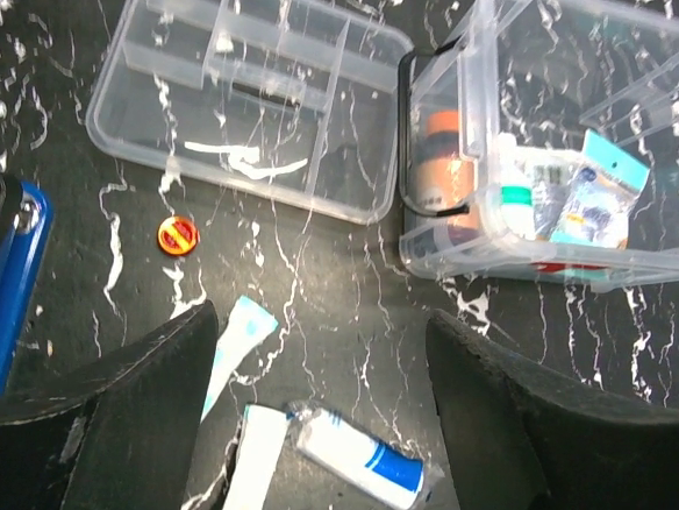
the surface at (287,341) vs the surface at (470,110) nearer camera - the surface at (470,110)
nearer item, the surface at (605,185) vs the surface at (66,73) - the surface at (66,73)
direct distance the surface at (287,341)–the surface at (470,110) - 18.3 cm
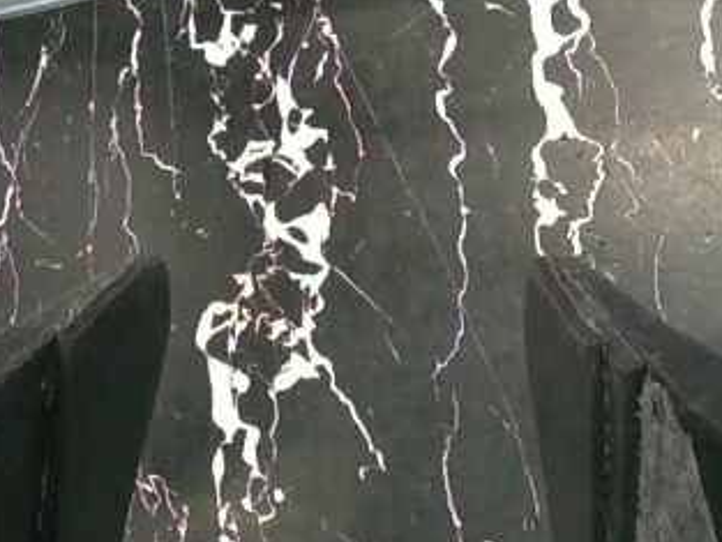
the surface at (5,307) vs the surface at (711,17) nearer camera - the surface at (711,17)
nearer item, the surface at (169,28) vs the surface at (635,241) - the surface at (635,241)
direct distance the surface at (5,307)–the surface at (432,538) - 20.7 cm
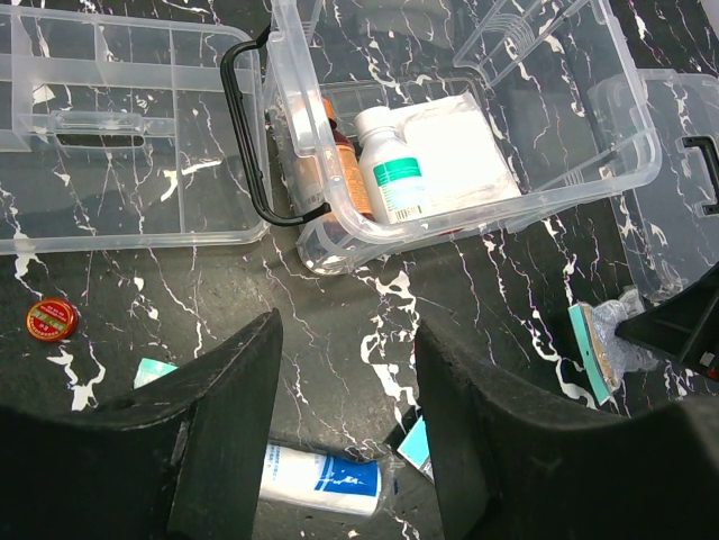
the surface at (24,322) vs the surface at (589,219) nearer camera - the surface at (24,322)
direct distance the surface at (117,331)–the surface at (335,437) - 15.8 cm
